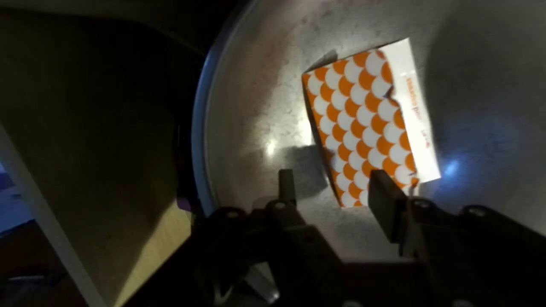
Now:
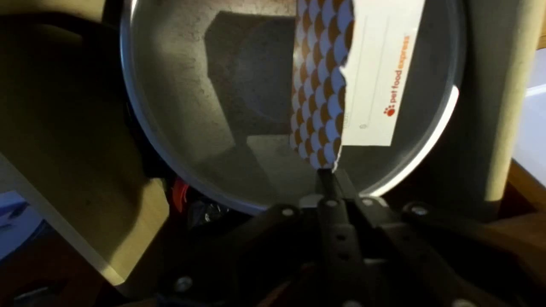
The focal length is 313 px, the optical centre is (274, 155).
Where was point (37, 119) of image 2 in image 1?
[79, 136]
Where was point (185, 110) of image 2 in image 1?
[245, 166]
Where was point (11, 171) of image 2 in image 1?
[33, 195]
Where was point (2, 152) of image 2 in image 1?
[29, 172]
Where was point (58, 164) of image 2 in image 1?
[87, 190]
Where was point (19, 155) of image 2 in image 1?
[47, 177]
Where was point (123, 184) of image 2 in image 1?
[149, 217]
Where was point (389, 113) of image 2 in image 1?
moved
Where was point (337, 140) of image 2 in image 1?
moved
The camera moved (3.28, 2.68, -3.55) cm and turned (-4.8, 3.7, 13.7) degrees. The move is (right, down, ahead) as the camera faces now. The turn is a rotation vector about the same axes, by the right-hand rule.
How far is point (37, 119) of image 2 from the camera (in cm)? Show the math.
Same point in image 1: (79, 136)
Lens distortion: small
Without the rotation = (79, 136) rotated by (4.8, -3.7, -13.7) degrees = (47, 160)
Shift in y = 160 - 119 = 41 px
Pixels from centre = 160 - 155 = 5 px
Depth = (focal length * move down - pixels from centre * move ahead) / shift = (313 * 2.68 - 5 * (-3.55)) / 41 = (838.84 - (-17.75)) / 41 = 856.59 / 41 = 20.9 cm
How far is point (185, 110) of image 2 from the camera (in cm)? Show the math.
Same point in image 1: (245, 166)
Lens distortion: small
Without the rotation = (245, 166) rotated by (4.8, -3.7, -13.7) degrees = (225, 149)
Shift in x = 225 - 185 = 40 px
Pixels from centre = 225 - 274 = -49 px
Depth = (focal length * move right - pixels from centre * move ahead) / shift = (313 * 3.28 - (-49) * (-3.55)) / 40 = (1026.64 - 173.95) / 40 = 852.69 / 40 = 21.3 cm
